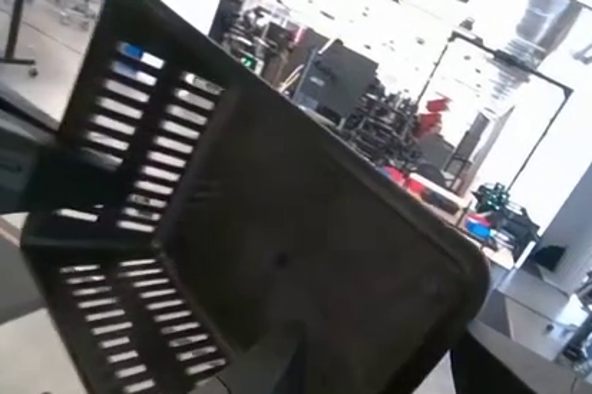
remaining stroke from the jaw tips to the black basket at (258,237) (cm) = 8.2
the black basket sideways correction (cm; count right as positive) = -4.2
